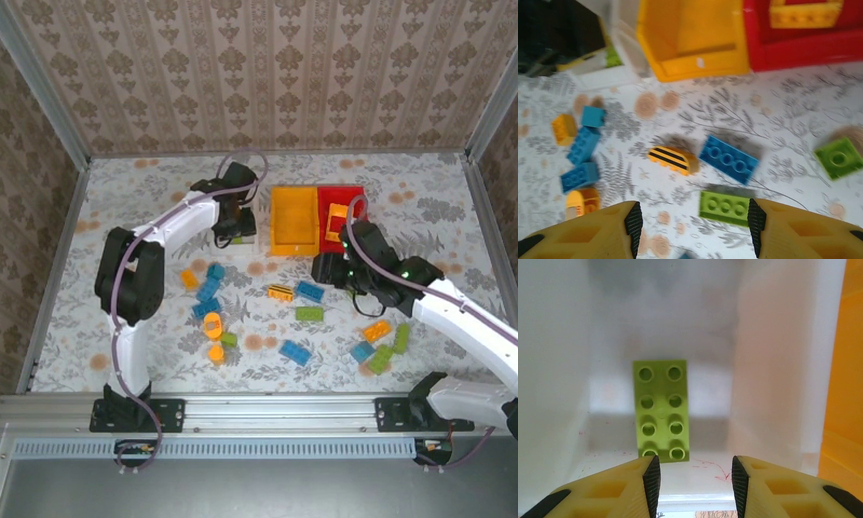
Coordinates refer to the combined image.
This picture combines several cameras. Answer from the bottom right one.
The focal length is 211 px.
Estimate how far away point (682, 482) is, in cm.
15.8
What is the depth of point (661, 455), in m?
0.129
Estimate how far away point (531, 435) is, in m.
0.138
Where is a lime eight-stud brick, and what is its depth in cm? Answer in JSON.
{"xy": [661, 410], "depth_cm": 12.5}
